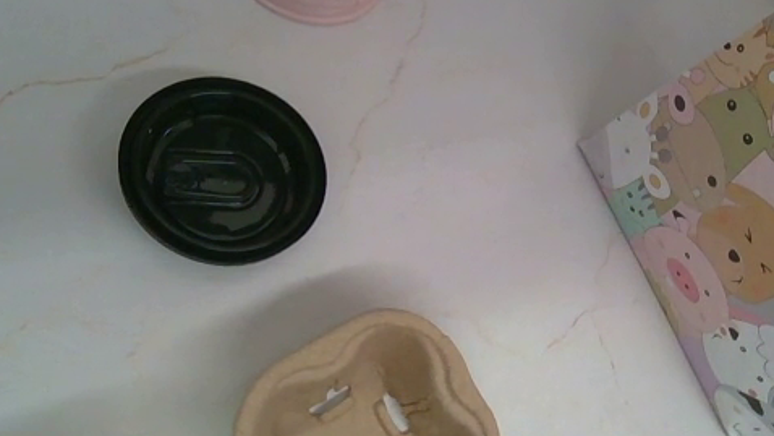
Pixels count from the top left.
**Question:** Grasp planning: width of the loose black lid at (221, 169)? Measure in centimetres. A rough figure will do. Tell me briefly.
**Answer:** The width of the loose black lid at (221, 169) is 9 cm.

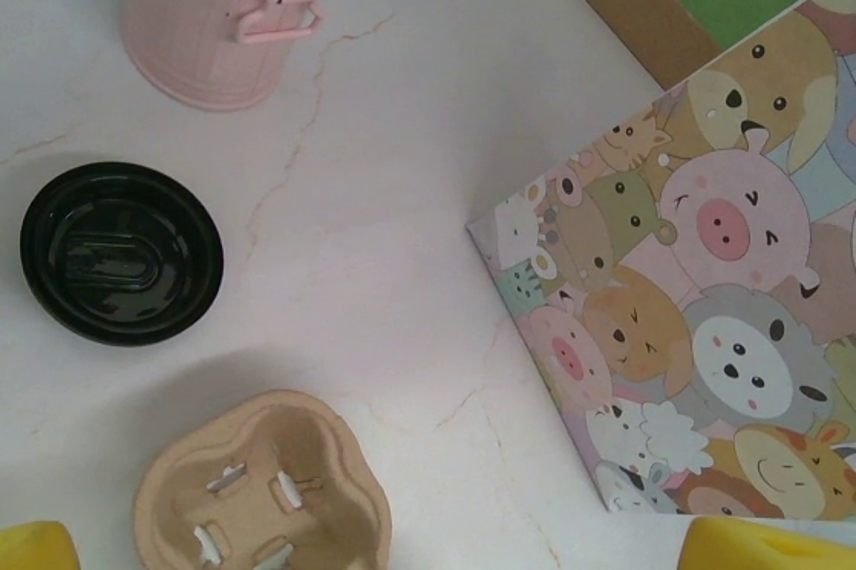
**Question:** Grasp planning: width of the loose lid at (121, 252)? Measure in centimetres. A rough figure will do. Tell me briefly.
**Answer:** The width of the loose lid at (121, 252) is 9 cm.

